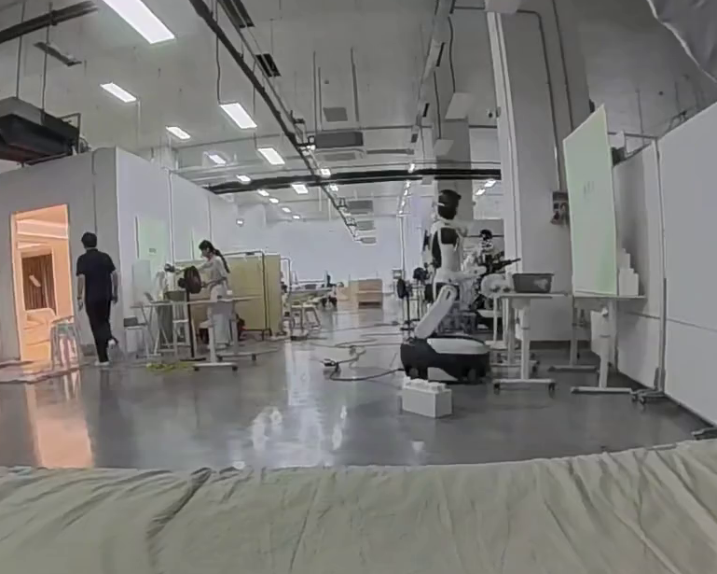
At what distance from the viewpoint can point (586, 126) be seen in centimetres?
402.0

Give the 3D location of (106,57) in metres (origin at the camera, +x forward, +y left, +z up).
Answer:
(6.494, 3.341, 3.336)

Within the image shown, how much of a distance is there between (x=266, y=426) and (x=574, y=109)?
5.006 m

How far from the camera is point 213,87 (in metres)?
7.258

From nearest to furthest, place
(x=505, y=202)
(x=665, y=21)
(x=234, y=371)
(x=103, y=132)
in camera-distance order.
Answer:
1. (x=665, y=21)
2. (x=234, y=371)
3. (x=505, y=202)
4. (x=103, y=132)

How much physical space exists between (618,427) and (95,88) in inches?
302.11

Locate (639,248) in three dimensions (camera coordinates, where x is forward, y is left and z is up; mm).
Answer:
(3621, -2061, 353)

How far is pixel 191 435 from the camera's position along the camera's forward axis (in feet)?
9.935

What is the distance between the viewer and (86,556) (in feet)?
1.918

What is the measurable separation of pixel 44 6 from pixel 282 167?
405.7cm

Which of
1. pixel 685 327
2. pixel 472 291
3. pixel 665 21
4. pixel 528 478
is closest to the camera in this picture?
pixel 528 478

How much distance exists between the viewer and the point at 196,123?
7.854 m

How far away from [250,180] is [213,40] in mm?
2050

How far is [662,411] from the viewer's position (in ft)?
10.025

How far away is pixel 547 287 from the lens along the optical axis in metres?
4.079

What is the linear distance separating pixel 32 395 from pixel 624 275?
5.187 m

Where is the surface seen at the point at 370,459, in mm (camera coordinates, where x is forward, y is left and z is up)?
(2467, -66, -828)

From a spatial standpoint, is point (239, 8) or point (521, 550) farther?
point (239, 8)

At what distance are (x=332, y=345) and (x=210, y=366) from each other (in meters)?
1.514

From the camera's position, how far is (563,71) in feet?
18.959

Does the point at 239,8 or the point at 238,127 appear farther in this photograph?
the point at 238,127

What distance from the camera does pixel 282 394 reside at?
407.9 centimetres
